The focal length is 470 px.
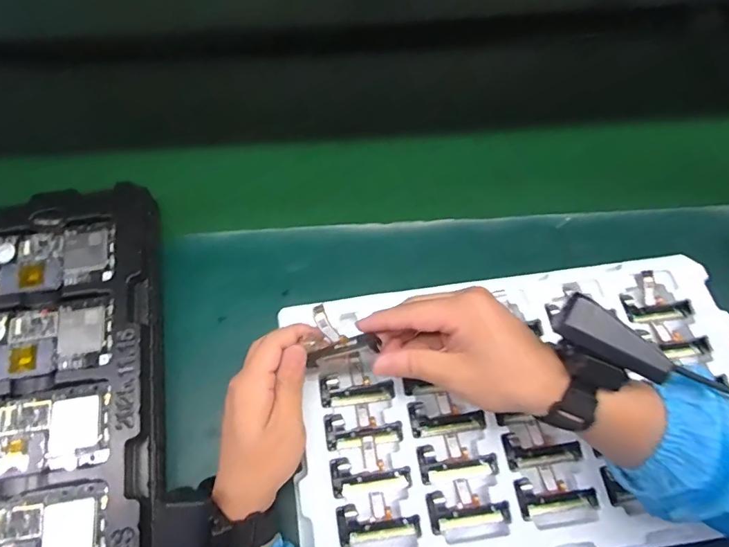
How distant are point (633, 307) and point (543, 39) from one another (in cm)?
45.1

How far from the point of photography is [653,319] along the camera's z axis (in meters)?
0.491

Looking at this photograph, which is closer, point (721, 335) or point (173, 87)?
point (721, 335)

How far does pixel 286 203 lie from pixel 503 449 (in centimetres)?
43.5

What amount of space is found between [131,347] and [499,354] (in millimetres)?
315

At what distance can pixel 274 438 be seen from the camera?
13.58 inches

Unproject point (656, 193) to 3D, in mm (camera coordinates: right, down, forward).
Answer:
(420, -117, 713)

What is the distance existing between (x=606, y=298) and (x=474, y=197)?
0.228 m

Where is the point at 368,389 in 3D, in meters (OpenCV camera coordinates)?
(0.002, 0.110, 0.448)

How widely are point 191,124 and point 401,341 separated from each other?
0.443 meters

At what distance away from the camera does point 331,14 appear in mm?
816

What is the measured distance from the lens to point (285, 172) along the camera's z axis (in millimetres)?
675

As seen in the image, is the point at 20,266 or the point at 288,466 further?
the point at 20,266

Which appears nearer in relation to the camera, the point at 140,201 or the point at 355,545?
the point at 355,545

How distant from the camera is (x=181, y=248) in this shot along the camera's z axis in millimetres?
463

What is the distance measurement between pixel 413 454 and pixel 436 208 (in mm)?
366

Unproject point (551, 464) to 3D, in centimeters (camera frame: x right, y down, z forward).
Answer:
(16.6, 17.1, 43.8)

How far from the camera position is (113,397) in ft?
1.301

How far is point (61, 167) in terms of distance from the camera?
532 millimetres

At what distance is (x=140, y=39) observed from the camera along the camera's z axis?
0.580 m

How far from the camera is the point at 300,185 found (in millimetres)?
683

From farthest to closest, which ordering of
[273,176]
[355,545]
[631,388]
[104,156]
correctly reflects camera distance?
[273,176] > [104,156] > [355,545] > [631,388]

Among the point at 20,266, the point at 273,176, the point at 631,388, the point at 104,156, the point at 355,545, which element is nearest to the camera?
the point at 631,388
